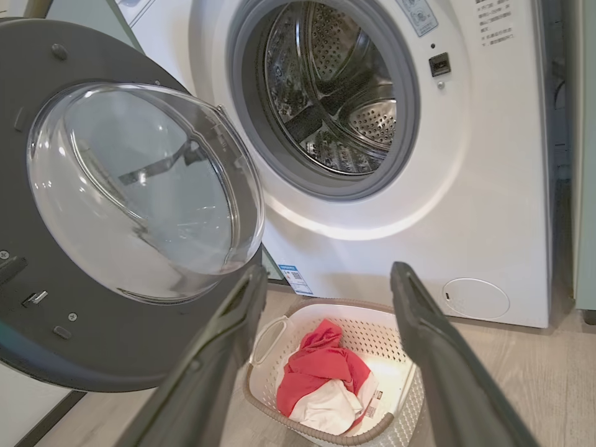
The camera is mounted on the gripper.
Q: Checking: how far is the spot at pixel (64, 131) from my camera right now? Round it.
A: Its depth is about 29 centimetres.
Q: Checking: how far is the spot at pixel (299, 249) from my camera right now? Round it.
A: Its depth is about 72 centimetres.
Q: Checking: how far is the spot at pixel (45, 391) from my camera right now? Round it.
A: Its depth is about 100 centimetres.
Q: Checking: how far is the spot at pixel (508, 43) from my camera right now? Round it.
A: Its depth is about 28 centimetres.
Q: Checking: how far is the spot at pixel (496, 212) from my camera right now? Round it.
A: Its depth is about 40 centimetres.
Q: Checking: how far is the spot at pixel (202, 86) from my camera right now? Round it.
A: Its depth is about 57 centimetres.
